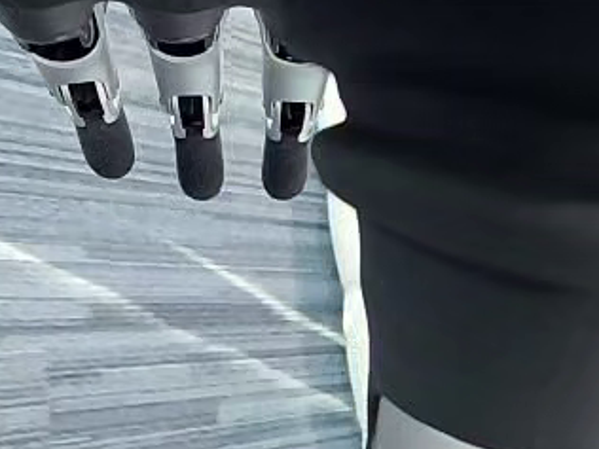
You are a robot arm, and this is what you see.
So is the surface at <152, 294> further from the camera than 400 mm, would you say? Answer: Yes.
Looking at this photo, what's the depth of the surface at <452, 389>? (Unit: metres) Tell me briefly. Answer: The distance from the camera to the surface at <452, 389> is 0.06 m.
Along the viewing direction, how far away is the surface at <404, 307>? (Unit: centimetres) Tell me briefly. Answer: The surface at <404, 307> sits 6 cm from the camera.
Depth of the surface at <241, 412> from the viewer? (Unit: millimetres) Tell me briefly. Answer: The surface at <241, 412> is at a depth of 687 mm.
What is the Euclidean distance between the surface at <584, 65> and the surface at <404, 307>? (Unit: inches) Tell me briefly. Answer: The real-world distance between the surface at <584, 65> and the surface at <404, 307> is approximately 1 in.
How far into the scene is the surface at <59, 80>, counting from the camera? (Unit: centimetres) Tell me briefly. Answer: The distance from the camera to the surface at <59, 80> is 14 cm.
